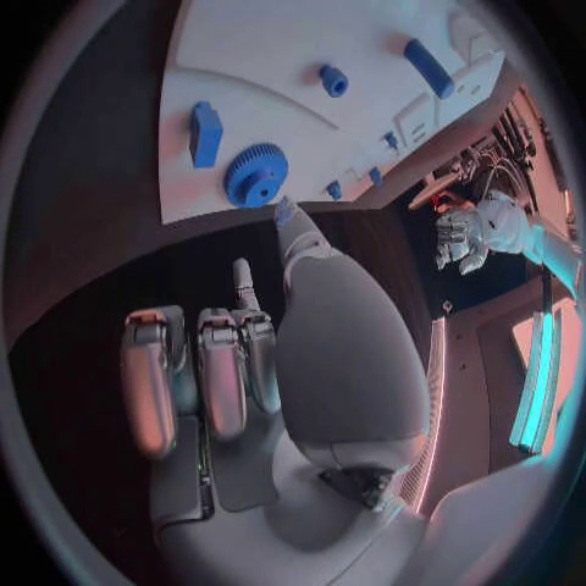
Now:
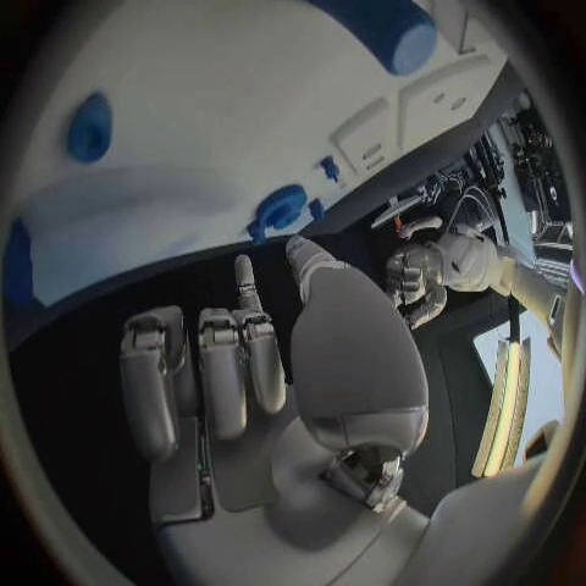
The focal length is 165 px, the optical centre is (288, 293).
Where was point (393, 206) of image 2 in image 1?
[430, 185]
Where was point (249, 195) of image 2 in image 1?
[340, 156]
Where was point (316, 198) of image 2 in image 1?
[375, 166]
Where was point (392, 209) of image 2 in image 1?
[429, 187]
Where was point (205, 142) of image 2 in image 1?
[337, 112]
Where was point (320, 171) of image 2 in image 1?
[383, 143]
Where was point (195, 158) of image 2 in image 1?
[329, 120]
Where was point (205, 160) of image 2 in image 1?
[332, 123]
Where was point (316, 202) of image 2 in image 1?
[375, 169]
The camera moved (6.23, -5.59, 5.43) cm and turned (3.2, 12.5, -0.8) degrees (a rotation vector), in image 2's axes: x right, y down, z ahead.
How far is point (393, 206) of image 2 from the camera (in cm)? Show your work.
In image 1: (430, 185)
Lens distortion: too large to triangulate
Depth by eye ~ 120.6 cm
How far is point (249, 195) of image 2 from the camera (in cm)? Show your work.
In image 1: (340, 156)
Lens distortion: too large to triangulate
Depth by eye ~ 13.8 cm
